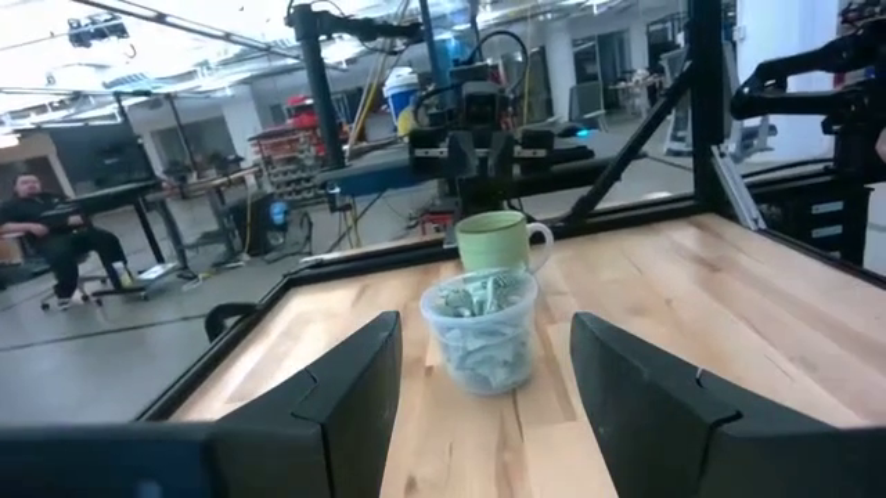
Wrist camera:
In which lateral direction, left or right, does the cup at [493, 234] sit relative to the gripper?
right
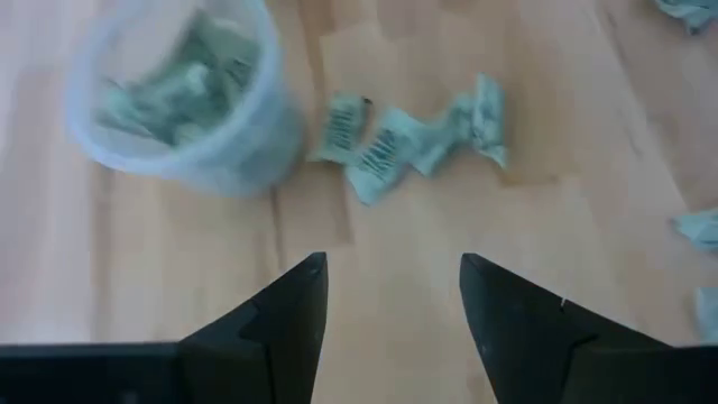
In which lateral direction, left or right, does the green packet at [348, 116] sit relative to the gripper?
left
